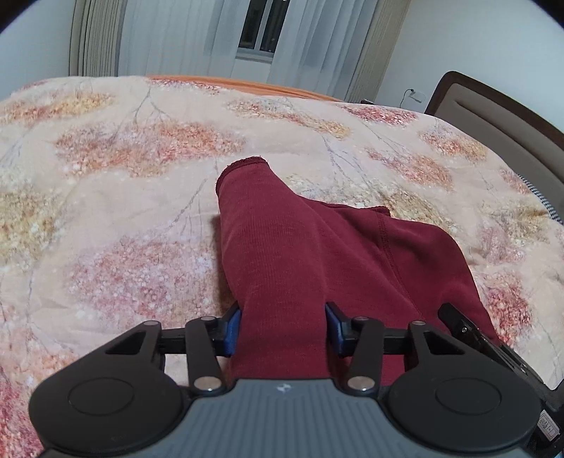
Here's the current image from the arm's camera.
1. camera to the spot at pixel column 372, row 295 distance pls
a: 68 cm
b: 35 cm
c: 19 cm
c
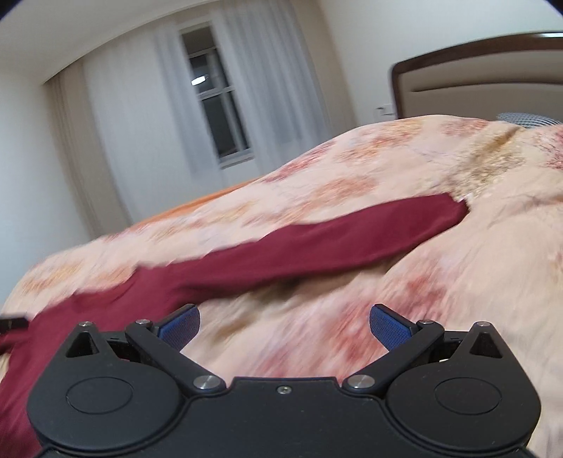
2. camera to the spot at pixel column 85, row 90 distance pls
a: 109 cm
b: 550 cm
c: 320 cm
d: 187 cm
d
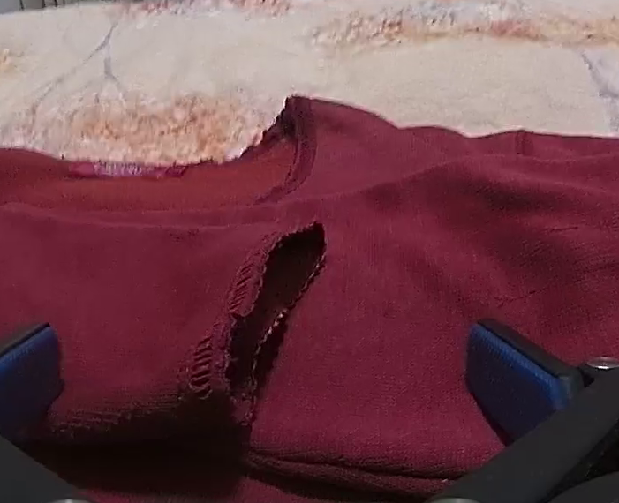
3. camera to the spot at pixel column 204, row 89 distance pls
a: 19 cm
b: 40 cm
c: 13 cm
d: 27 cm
b
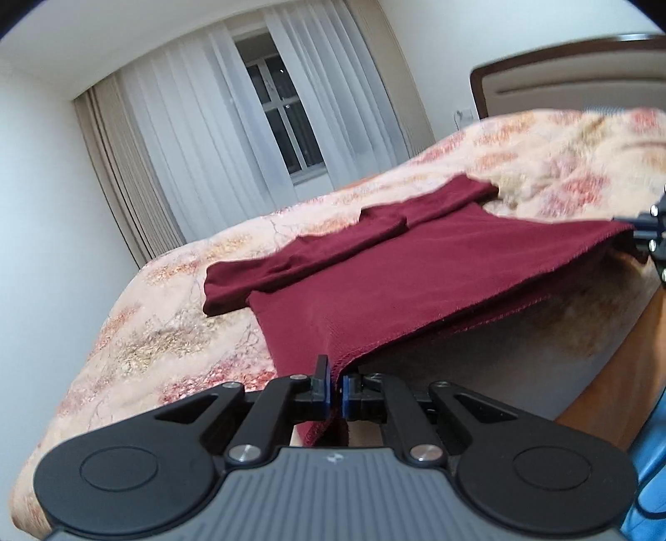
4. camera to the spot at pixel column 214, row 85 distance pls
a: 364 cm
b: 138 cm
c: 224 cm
c
